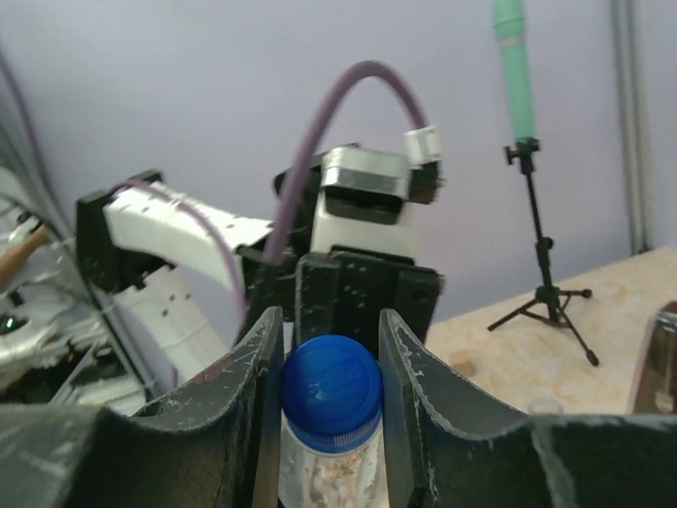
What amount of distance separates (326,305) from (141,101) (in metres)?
0.647

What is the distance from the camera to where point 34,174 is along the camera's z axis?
75.0 centimetres

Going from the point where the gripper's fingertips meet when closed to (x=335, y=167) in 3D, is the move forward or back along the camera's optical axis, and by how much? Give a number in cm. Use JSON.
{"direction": "forward", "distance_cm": 7.6}

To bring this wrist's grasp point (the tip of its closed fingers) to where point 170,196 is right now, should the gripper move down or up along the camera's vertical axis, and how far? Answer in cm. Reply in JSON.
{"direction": "up", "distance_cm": 8.0}

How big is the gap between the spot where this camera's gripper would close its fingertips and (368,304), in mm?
107

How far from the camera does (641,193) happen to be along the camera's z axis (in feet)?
2.806

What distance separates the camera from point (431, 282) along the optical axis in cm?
23.9

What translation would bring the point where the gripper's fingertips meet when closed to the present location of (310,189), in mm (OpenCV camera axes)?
(-19, -65, 166)

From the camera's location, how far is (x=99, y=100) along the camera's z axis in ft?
2.412

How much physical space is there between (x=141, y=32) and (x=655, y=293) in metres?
0.927

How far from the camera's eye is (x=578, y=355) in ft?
2.207

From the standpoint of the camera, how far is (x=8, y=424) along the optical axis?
0.033 metres

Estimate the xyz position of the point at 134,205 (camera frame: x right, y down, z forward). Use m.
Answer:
(-0.200, -0.047, 0.454)

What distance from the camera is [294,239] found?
0.346m

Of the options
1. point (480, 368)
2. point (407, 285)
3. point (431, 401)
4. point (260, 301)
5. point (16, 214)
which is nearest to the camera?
point (431, 401)

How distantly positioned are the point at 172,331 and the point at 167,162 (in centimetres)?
35.7

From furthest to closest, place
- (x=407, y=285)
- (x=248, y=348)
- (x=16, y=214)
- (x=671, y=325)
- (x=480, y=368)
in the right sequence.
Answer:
(x=16, y=214) > (x=480, y=368) > (x=671, y=325) > (x=407, y=285) > (x=248, y=348)

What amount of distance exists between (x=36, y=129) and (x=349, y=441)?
829 mm

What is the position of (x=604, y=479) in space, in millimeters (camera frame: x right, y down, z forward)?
(18, 16, 31)

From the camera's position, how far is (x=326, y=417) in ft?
0.392

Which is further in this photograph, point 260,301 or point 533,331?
point 533,331

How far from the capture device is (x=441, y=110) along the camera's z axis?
2.585ft

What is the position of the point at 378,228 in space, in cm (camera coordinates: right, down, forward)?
(2.2, -1.4, 25.1)

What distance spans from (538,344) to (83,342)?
119.8 centimetres

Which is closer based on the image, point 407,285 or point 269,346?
point 269,346

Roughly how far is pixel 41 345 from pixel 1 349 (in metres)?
0.105

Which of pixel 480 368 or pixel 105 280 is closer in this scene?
pixel 105 280
